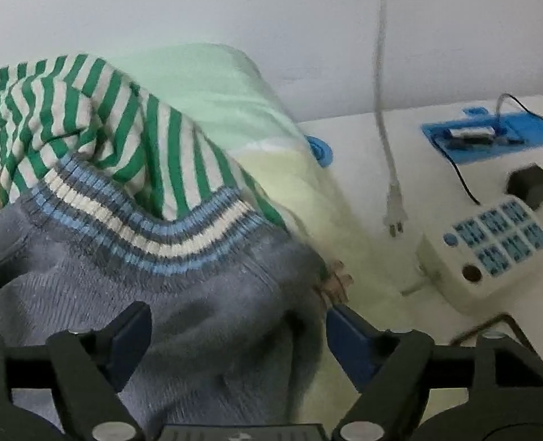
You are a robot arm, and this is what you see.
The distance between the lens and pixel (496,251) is 0.402 m.
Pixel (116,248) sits 0.207 m from the camera.
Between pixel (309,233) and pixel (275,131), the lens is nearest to pixel (309,233).
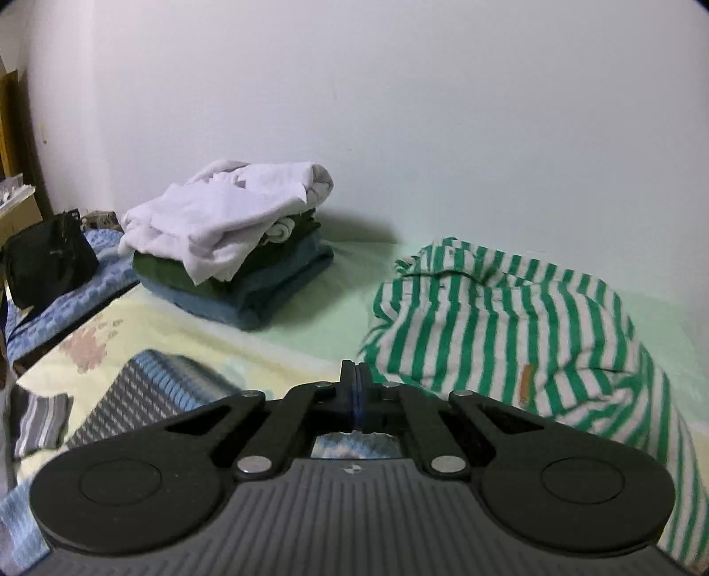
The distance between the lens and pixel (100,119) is 0.646 m.
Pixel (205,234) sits 0.266 m from the camera.
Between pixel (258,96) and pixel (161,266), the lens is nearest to pixel (161,266).
